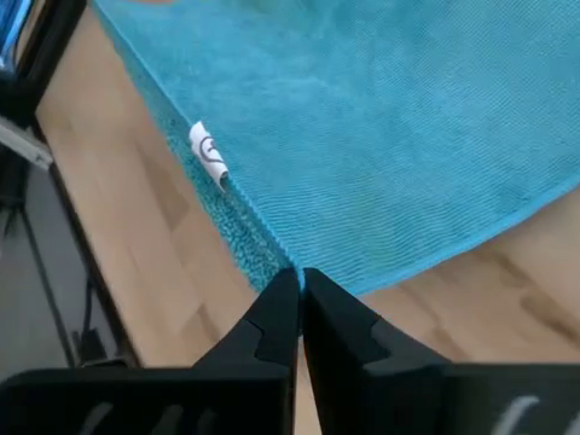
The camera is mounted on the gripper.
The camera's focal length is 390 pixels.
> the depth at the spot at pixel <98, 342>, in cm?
34.0 centimetres
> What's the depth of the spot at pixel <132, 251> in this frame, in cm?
36.6 centimetres
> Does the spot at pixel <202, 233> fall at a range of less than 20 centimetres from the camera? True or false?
false
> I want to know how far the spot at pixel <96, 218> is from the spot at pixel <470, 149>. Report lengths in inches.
14.4 inches
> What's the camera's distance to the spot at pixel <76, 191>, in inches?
17.3 inches
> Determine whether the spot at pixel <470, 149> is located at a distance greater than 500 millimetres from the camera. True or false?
false
